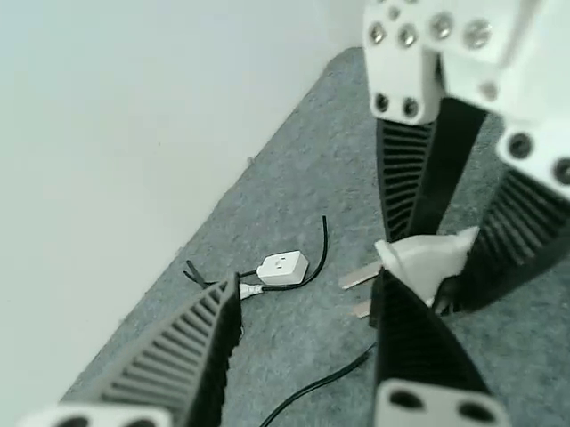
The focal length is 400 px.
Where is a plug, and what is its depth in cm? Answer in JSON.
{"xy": [280, 269], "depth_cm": 41.3}
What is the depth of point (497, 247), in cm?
10.7
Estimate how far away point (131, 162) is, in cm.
53.3
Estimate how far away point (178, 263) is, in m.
0.56
